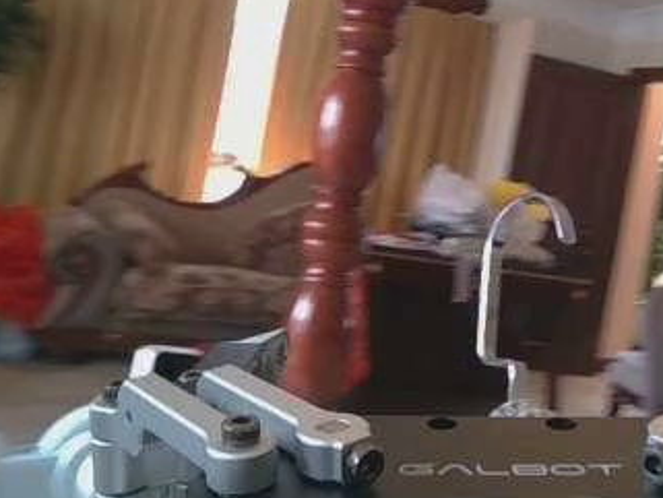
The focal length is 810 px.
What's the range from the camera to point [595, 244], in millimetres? 5291
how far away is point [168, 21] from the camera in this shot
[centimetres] 494.5
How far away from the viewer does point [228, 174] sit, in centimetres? 517.2
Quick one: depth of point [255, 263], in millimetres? 4509
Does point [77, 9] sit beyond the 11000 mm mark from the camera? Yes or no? no
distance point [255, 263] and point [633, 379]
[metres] 2.054
